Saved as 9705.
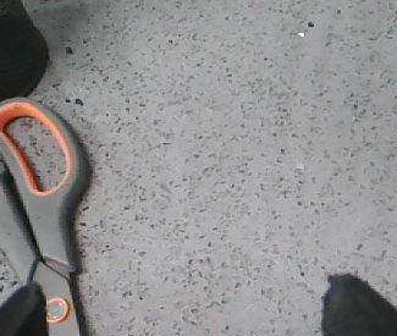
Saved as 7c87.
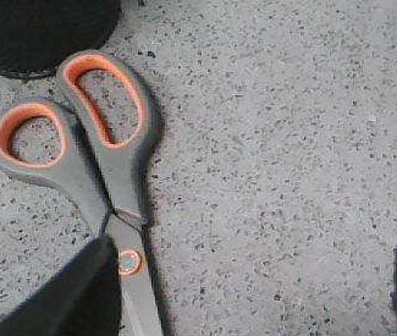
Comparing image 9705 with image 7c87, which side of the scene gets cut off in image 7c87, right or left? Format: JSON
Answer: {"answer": "right"}
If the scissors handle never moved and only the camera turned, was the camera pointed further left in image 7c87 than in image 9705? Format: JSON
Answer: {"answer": "yes"}
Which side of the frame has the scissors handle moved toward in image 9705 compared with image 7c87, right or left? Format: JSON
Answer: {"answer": "left"}
